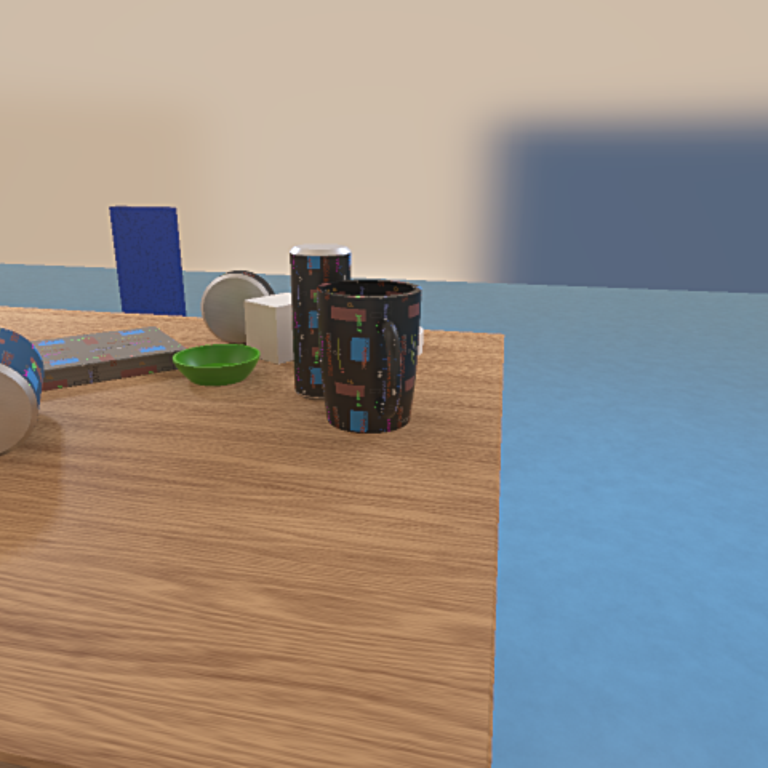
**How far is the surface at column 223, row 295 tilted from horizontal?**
90 degrees.

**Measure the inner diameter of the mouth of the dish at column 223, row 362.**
80 millimeters.

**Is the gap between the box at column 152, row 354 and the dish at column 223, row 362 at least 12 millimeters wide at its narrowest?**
No.

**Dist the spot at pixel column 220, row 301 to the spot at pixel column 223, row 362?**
101 millimeters.

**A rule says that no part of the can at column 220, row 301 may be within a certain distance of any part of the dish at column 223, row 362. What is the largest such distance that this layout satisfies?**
75 millimeters.

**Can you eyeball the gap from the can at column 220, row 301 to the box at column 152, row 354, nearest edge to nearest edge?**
46 millimeters.

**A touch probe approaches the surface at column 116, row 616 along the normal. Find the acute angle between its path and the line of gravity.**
0 degrees.

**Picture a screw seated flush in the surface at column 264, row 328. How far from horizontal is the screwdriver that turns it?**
0 degrees.

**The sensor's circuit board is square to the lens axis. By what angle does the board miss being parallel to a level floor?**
71 degrees.

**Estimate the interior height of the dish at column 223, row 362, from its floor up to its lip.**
17 millimeters.

